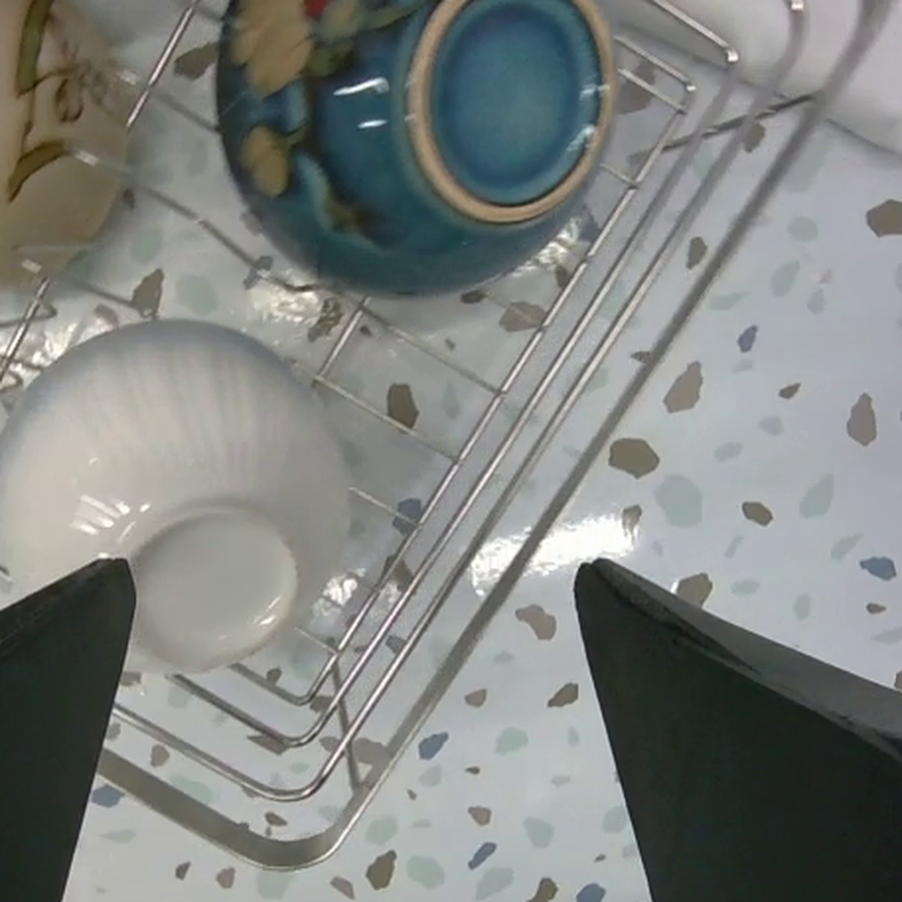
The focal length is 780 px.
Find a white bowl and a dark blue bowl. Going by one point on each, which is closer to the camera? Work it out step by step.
White bowl: at (168, 449), depth ~ 21.1 cm
Dark blue bowl: at (413, 143), depth ~ 18.9 cm
Depths: 18.9 < 21.1
Closer: dark blue bowl
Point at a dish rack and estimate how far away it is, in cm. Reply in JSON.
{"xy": [265, 754], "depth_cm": 34.8}
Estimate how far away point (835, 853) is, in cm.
6.9
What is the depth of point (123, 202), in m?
0.314
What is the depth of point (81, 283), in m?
0.320
